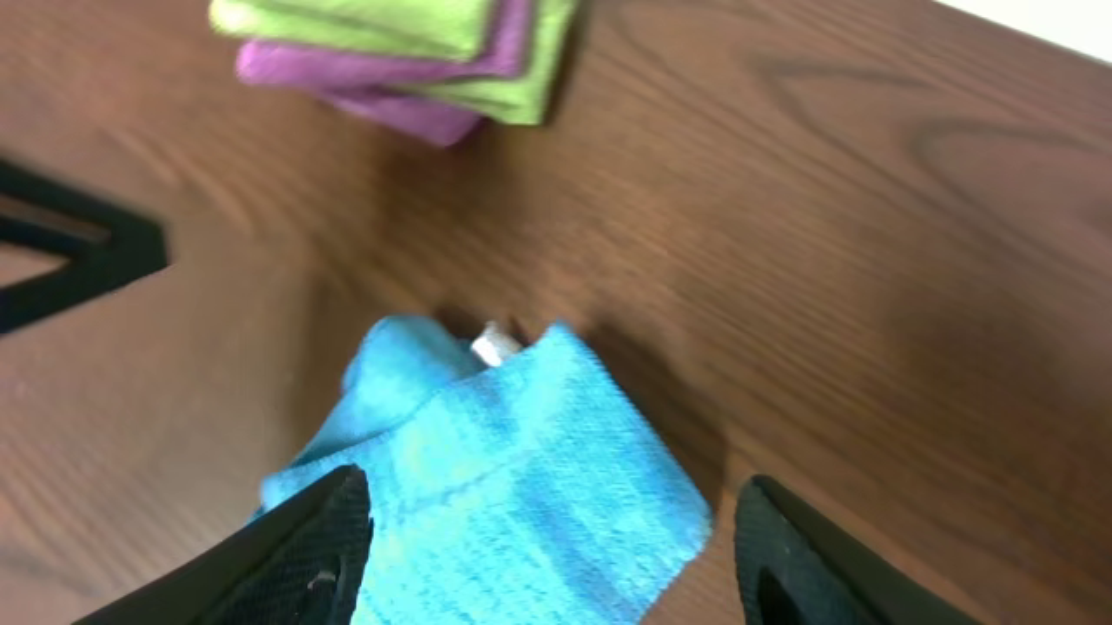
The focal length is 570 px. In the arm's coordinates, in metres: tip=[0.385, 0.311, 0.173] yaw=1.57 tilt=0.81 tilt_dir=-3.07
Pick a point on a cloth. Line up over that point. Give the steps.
Cloth: at (542, 514)
Spot straight below the gripper: (575, 526)
Error right in the picture ≈ -0.012 m
Error up in the picture ≈ 0.004 m
Picture right, in the arm's axes = (cos(yaw), sin(yaw)) = (cos(1.57), sin(1.57)) = (0.001, 1.000)
Picture up, in the arm's axes = (-sin(yaw), cos(yaw)) = (-1.000, 0.001)
Move = error right * picture right + error up * picture up = -0.012 * (0.001, 1.000) + 0.004 * (-1.000, 0.001) = (-0.004, -0.012) m
Goal = tip + move = (0.385, 0.311) + (-0.004, -0.012) = (0.381, 0.299) m
Distance to move = sqrt((-0.004)^2 + (-0.012)^2) = 0.013 m
Lined up to begin with (within 0.02 m)? 0.013 < 0.02, so yes
